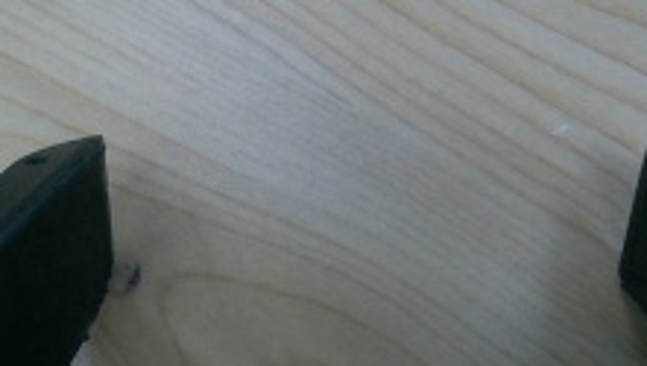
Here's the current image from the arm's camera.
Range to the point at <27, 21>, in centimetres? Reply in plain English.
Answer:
From the viewpoint of this photo, the point at <27, 21> is 12.0 cm away.
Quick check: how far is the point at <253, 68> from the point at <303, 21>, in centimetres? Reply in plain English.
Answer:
The point at <253, 68> and the point at <303, 21> are 1.4 cm apart.
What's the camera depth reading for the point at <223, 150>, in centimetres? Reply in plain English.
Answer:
The point at <223, 150> has a depth from the camera of 10.9 cm.
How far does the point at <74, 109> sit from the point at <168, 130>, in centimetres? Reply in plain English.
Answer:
In the real scene, the point at <168, 130> and the point at <74, 109> are separated by 1.8 cm, point to point.
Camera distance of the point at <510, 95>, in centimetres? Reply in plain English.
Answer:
From where the picture was taken, the point at <510, 95> is about 11.5 cm away.
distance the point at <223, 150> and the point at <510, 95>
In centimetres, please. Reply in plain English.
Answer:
distance from the point at <223, 150> to the point at <510, 95> is roughly 5.2 cm
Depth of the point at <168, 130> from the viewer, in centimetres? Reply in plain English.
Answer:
The estimated depth of the point at <168, 130> from the camera is 11.1 cm.
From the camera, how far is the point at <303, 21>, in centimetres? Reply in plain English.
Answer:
The point at <303, 21> appears at a camera distance of 12.1 cm.
